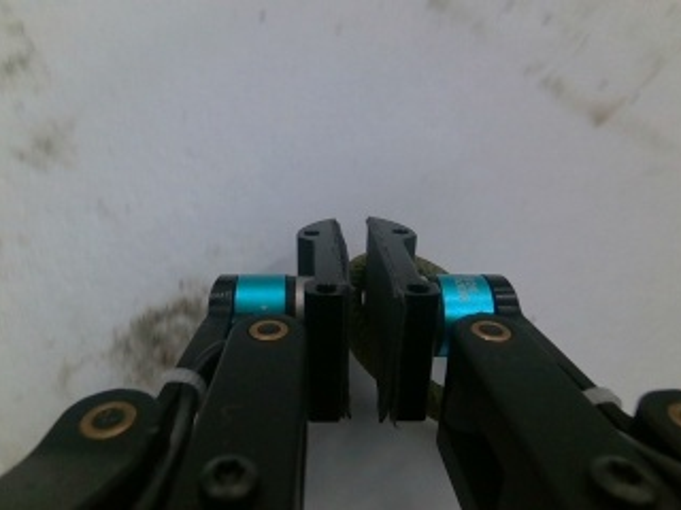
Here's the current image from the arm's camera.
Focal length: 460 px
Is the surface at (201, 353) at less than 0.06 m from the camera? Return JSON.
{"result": false}
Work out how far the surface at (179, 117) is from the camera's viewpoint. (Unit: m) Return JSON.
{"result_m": 0.144}
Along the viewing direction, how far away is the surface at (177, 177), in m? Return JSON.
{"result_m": 0.135}
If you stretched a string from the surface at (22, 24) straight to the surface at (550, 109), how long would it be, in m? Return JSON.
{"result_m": 0.185}
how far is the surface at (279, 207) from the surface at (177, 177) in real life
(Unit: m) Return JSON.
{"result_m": 0.032}
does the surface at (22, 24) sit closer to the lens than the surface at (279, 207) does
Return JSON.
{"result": false}
